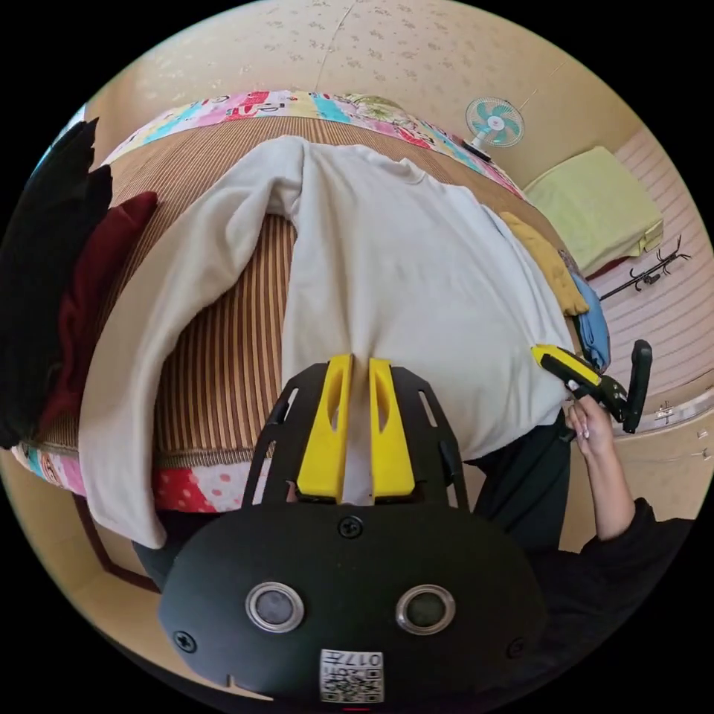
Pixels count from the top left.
The distance between the lens and the spot at <216, 431> is 0.16 meters.
Along the camera's viewing axis, the spot at <222, 384> is 0.17 meters out.
From the spot at <216, 409> to the spot at <269, 348> it is 0.08 meters.
The z-distance from the camera to the spot at <248, 390> is 0.18 meters.
The z-distance from the camera to the spot at <228, 411> is 0.17 meters.
Judging by eye, the spot at <269, 348> is 0.20 meters from the camera.
The image puts the spot at <216, 409> at a depth of 0.17 meters.
Looking through the camera, the spot at <170, 395> is about 0.15 meters away.
